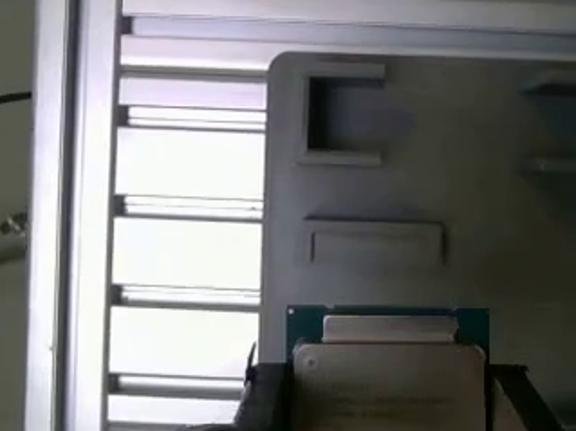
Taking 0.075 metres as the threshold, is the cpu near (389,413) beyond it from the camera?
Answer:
yes
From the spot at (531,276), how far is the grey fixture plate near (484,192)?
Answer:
0.04 metres
